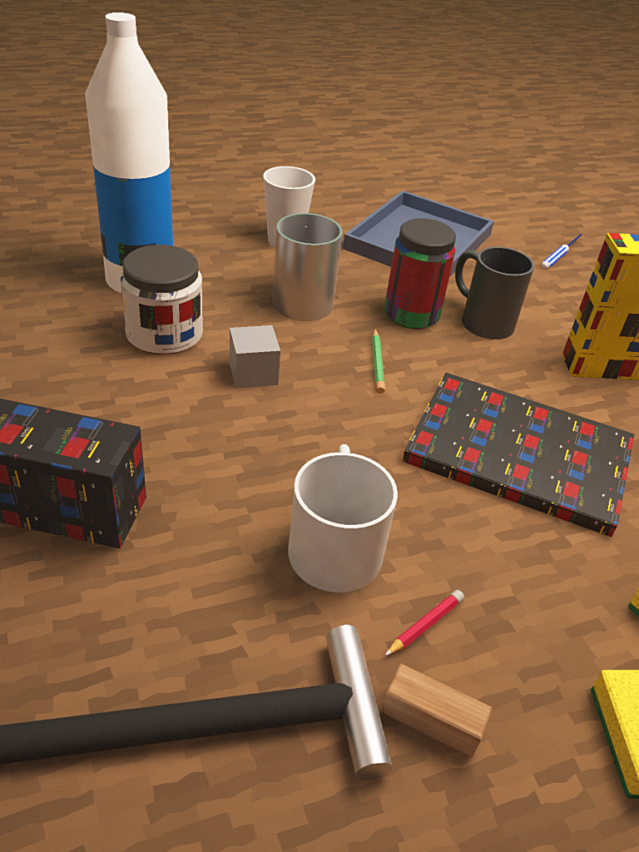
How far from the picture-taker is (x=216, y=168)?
1.272 metres

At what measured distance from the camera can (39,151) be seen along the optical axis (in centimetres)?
125.9

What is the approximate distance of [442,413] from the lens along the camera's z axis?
2.702 feet

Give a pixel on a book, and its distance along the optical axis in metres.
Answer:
(524, 453), 0.789 metres

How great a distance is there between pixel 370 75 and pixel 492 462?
1.240m

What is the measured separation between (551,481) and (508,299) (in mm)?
268

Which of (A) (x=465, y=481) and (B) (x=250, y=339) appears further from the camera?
(B) (x=250, y=339)

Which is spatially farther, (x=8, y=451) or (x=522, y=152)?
(x=522, y=152)

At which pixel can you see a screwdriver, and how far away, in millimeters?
(557, 255), 1126 millimeters

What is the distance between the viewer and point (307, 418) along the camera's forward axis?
2.702 ft

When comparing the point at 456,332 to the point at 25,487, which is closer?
the point at 25,487

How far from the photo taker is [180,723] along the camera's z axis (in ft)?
1.758

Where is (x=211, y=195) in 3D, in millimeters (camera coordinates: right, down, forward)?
(-169, -361, 1198)

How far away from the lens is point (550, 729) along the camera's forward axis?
22.94 inches

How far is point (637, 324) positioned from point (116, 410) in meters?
0.590

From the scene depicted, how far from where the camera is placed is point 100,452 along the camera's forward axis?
631 mm

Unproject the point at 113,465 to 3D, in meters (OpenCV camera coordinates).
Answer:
(-0.167, 0.032, 0.621)

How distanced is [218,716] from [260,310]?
55.4cm

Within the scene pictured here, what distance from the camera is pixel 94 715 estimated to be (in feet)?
1.753
